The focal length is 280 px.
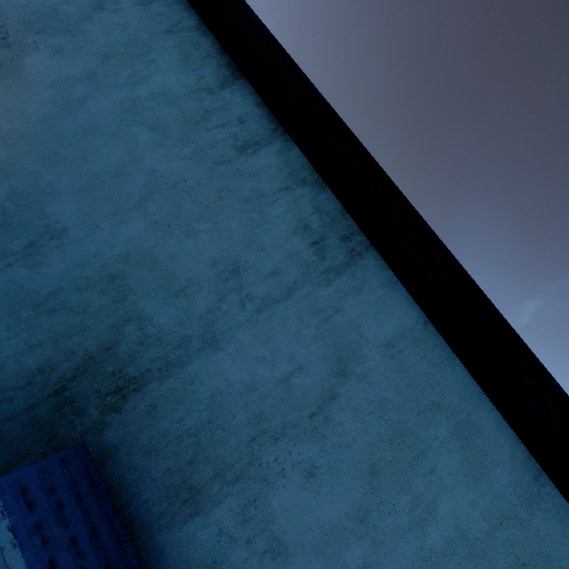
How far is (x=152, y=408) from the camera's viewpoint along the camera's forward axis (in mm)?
1137

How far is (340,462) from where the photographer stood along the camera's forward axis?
115 cm

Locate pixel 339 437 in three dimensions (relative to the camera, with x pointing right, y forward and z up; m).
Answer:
(0.23, 1.17, -0.63)

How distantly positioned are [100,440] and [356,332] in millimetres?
1120

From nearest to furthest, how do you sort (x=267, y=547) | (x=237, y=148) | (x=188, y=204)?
(x=267, y=547) → (x=188, y=204) → (x=237, y=148)

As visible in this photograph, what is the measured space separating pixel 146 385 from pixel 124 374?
0.32 ft

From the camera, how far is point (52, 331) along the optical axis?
1.18 meters

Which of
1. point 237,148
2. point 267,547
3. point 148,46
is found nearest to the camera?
point 267,547

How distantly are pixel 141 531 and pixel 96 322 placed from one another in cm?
80

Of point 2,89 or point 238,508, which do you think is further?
point 2,89

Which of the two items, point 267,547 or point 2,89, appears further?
point 2,89

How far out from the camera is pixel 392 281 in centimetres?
139

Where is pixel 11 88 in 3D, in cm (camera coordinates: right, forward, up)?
(-143, 149, 103)

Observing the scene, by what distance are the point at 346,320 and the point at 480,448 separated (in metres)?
0.77

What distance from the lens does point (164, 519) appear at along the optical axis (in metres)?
1.04

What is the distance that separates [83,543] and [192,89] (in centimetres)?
200

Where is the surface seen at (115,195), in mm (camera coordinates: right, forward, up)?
(-820, 1378, 433)

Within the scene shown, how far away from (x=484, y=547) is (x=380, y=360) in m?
0.79

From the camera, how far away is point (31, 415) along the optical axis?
3.58 feet

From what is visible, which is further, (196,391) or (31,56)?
(31,56)

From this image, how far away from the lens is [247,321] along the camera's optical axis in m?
1.27

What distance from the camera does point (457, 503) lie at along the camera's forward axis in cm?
115

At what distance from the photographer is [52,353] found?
116 cm
